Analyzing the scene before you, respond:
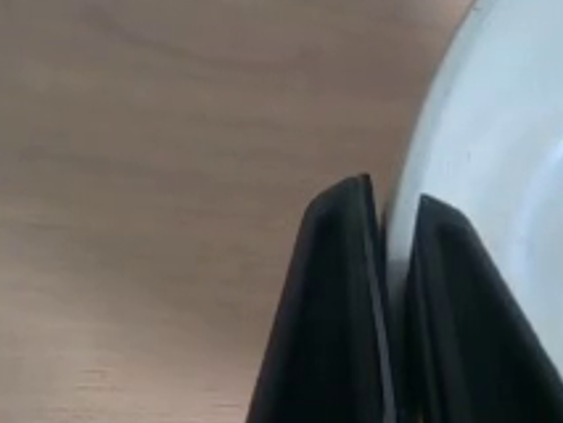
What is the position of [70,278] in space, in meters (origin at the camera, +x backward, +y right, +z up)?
(-0.168, -0.041, -0.013)

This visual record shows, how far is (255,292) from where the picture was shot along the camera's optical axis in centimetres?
18.2

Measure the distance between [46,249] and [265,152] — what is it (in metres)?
0.053

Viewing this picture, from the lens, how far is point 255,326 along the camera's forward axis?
180 millimetres

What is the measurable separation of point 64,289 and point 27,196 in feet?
0.064

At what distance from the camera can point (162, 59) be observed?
0.620 feet

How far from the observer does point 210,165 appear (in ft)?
0.609

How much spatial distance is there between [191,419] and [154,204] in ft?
0.145

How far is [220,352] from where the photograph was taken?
176mm

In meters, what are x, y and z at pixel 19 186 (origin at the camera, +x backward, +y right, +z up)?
(-0.169, -0.050, 0.005)

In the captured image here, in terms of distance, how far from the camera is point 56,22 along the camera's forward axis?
0.183 meters

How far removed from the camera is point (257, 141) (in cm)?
19.2

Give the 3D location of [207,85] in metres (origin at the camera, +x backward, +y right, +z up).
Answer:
(-0.191, -0.016, 0.028)

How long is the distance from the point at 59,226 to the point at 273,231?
1.78 inches

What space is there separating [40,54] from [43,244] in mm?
40

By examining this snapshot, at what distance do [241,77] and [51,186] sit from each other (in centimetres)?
5.0

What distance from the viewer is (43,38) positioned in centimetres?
18.1

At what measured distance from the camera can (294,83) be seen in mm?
200
